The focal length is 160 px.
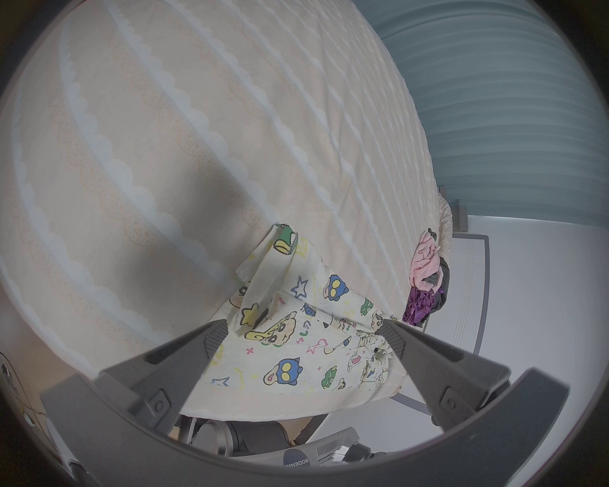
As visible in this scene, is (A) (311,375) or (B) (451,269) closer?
(A) (311,375)

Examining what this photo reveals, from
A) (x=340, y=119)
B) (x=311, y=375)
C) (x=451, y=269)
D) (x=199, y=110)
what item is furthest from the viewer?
(x=451, y=269)

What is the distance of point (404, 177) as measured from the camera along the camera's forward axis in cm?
43.7

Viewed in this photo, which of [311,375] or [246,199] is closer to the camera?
[246,199]

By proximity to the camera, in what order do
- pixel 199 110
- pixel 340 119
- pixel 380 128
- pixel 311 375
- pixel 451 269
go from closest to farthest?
1. pixel 199 110
2. pixel 311 375
3. pixel 340 119
4. pixel 380 128
5. pixel 451 269

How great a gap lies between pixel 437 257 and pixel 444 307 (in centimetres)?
83.1

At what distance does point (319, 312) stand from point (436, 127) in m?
1.551

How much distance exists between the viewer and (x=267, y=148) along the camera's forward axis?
0.509 feet

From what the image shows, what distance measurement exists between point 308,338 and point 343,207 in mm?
182

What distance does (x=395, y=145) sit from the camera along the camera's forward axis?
393mm

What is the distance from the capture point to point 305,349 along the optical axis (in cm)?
18.4

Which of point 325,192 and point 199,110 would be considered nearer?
point 199,110

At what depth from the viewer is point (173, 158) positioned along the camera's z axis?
10.1 cm

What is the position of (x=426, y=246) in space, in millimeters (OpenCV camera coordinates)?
(489, 13, 564)

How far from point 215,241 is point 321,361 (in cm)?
21.7

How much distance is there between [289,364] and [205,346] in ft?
0.468

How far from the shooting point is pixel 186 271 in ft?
0.379

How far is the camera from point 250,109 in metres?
0.137

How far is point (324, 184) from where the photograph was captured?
211 mm

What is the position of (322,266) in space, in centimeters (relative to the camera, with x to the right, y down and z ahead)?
(2.3, 2.7, 19.4)

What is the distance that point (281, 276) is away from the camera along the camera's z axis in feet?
0.472

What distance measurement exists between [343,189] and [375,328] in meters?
0.292

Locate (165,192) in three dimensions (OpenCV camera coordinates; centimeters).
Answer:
(-10.7, -3.9, 10.1)
